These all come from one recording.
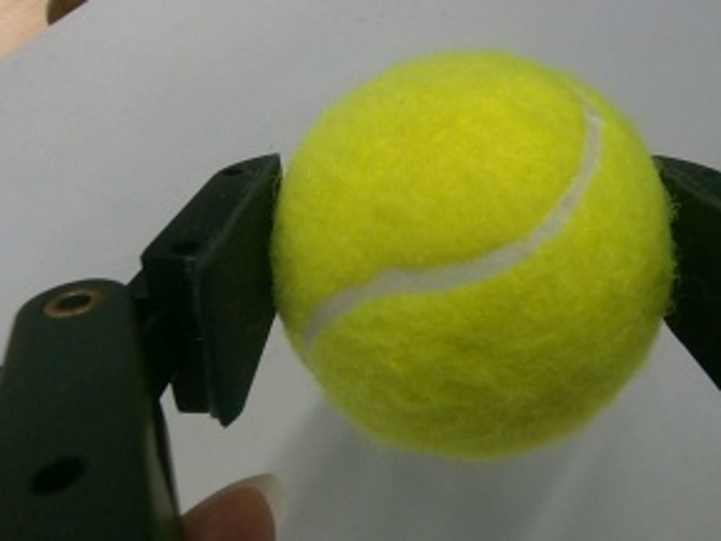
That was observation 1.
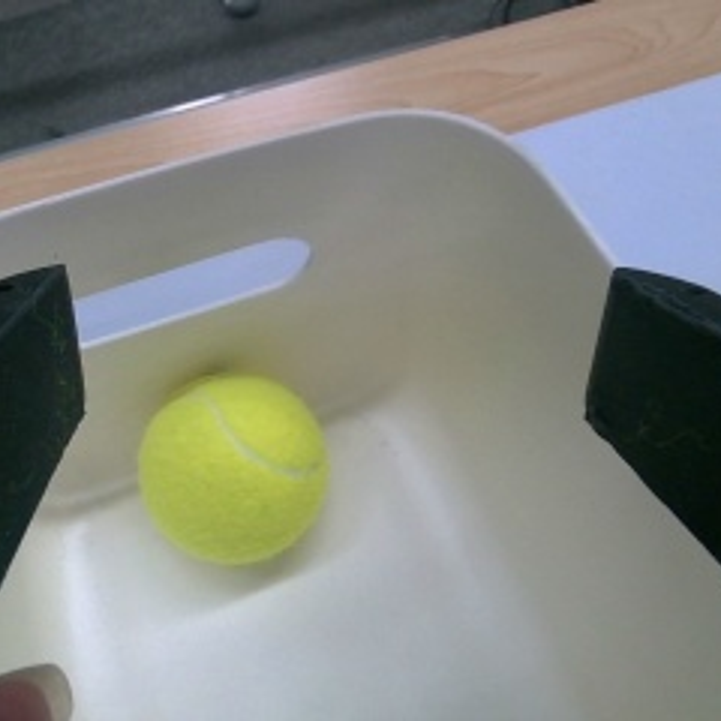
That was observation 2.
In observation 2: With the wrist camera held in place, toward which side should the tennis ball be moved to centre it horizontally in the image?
right
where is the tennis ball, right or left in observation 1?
right
